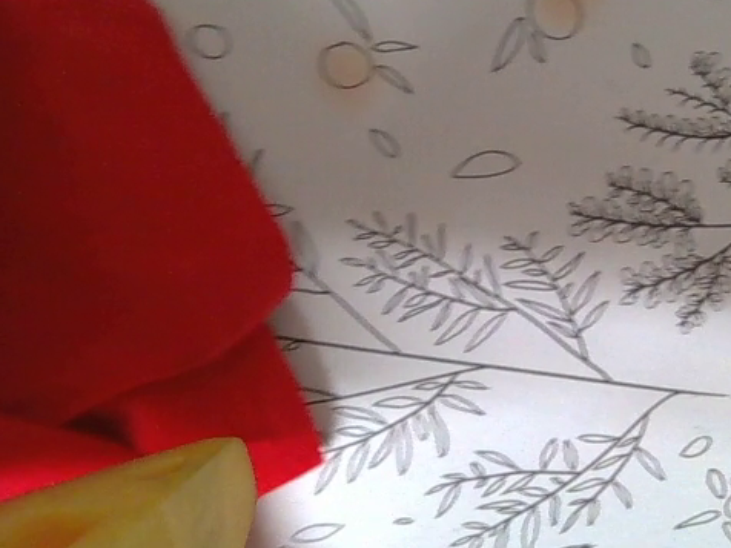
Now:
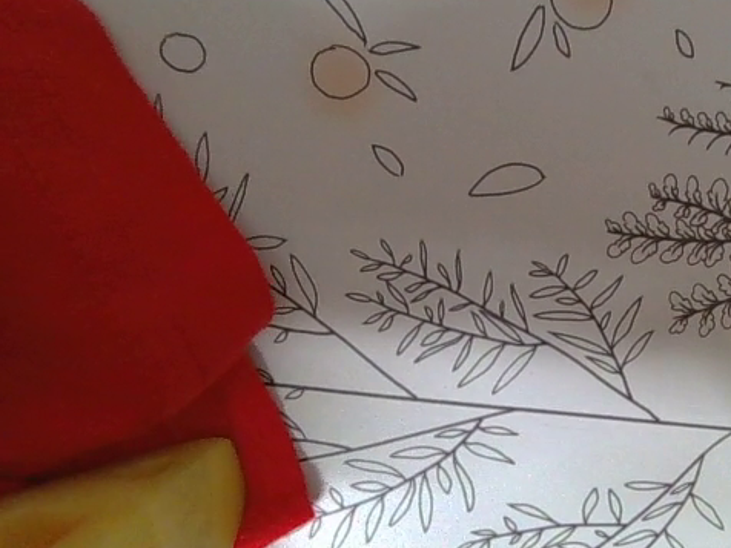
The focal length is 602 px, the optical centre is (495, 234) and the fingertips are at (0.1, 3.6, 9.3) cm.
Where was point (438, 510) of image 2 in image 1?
[414, 455]
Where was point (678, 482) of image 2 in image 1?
[625, 436]
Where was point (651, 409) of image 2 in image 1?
[604, 370]
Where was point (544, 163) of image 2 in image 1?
[518, 152]
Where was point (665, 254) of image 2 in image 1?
[619, 234]
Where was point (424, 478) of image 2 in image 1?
[403, 425]
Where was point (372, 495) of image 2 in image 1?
[356, 439]
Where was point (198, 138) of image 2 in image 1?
[221, 117]
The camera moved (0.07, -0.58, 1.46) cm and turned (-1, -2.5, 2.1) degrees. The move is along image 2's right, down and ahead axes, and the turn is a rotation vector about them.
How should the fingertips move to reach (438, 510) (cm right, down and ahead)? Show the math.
Same point in image 1: (414, 455)
Lens distortion: small
Corrected for the turn = (414, 455) rotated by (1, 2.5, -2.1) degrees = (449, 444)
Disparity in y = 444 - 510 = -66 px
Pixels from centre = 444 - 234 = 210 px
Depth = (focal length · move down - pixels from centre · move ahead) / disparity = (602 · (-0.58) - 210 · 1.46) / (-66) = (-349.16 - 306.6) / (-66) = -655.76 / (-66) = 9.9 cm
Right of the camera = (x - centre x) · depth / focal length = (438 - 495) · 9.9 / 602 = -0.9 cm
Down from the camera = (y - centre y) · depth / focal length = (510 - 234) · 9.9 / 602 = 4.5 cm
Offset = (right, down, depth) - fingertips = (-0.9, 4.5, 9.9) - (0.1, 3.6, 9.3) = (-1.0, 0.9, 0.6) cm
If I closed now, would that point be between the fingertips? maybe
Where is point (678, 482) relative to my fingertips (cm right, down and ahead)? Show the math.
Same point in image 1: (625, 436)
Lens distortion: small
Corrected for the turn = (625, 436) rotated by (1, 2.5, -2.1) degrees = (659, 421)
Disparity in y = 421 - 482 = -61 px
Pixels from centre = 421 - 234 = 187 px
Depth = (focal length · move down - pixels from centre · move ahead) / disparity = (602 · (-0.58) - 187 · 1.46) / (-61) = (-349.16 - 273.02) / (-61) = -622.18 / (-61) = 10.2 cm
Right of the camera = (x - centre x) · depth / focal length = (678 - 495) · 10.2 / 602 = 3.1 cm
Down from the camera = (y - centre y) · depth / focal length = (482 - 234) · 10.2 / 602 = 4.2 cm
Offset = (right, down, depth) - fingertips = (3.1, 4.2, 10.2) - (0.1, 3.6, 9.3) = (3.0, 0.6, 0.9) cm
If I closed now, would that point be between the fingertips? maybe
